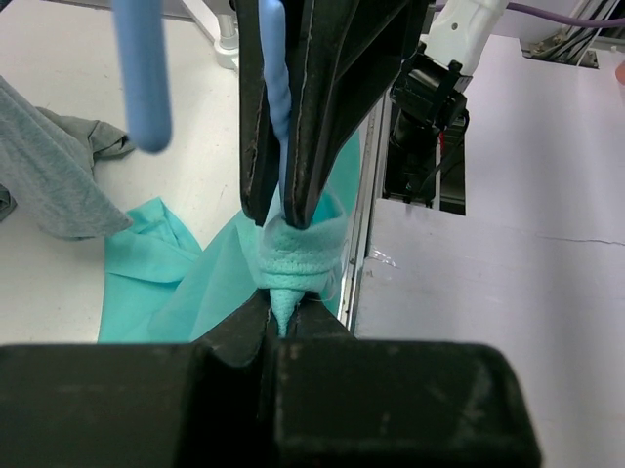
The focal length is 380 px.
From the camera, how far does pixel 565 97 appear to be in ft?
2.066

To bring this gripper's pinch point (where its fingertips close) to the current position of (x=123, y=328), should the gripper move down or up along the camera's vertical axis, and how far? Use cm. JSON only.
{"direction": "down", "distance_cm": 8.4}

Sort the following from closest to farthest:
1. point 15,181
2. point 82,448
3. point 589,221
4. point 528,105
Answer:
1. point 82,448
2. point 15,181
3. point 589,221
4. point 528,105

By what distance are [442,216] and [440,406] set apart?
51.2 cm

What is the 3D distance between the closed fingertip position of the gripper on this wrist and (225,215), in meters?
0.367

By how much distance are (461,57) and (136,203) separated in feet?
1.410

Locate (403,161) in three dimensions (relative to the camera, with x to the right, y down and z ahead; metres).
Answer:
(0.139, -0.108, 0.541)

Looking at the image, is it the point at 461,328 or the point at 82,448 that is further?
the point at 461,328

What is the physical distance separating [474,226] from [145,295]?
1.388ft

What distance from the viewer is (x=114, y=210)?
393 mm

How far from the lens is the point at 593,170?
0.562m

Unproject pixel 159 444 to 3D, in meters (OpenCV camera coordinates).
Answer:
(-0.012, 0.017, 0.031)

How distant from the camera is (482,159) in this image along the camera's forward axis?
562 millimetres

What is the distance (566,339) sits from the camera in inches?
17.35

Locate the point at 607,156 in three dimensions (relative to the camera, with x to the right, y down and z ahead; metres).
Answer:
(0.460, -0.124, 0.575)

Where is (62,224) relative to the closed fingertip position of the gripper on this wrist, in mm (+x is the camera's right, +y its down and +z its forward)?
(-239, -30, 233)

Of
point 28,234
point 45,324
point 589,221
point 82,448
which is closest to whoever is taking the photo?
point 82,448

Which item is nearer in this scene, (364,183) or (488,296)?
(488,296)

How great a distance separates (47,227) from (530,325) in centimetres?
54.6

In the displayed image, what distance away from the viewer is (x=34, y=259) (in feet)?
1.514

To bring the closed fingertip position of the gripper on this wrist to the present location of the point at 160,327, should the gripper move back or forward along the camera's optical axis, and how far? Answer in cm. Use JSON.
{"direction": "forward", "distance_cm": 26.0}

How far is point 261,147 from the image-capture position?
9.8 centimetres

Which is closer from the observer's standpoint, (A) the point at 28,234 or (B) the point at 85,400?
(B) the point at 85,400

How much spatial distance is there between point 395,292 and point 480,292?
10.6 centimetres

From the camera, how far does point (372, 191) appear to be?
0.528 m

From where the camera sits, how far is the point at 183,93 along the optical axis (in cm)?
60.3

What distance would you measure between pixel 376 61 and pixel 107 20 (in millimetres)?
750
